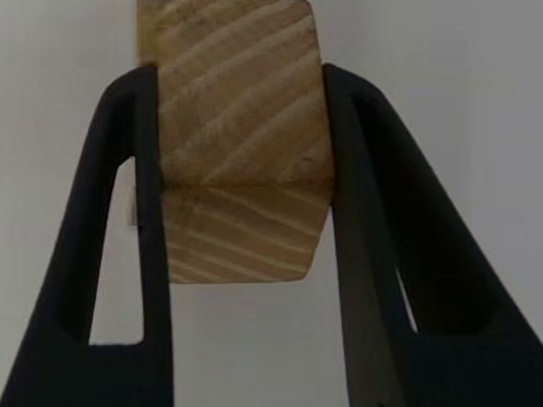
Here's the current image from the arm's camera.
d(the spot at (230, 346), the small wooden block at (239, 135)): 14.9 cm
estimated depth of the spot at (71, 13): 22.2 cm
deeper of the small wooden block at (239, 135) and the spot at (488, 178): the spot at (488, 178)
the spot at (230, 346) distance from viewpoint: 25.8 cm
the spot at (318, 133) z distance from camera: 12.2 cm
closer: the spot at (191, 205) or the spot at (502, 134): the spot at (191, 205)
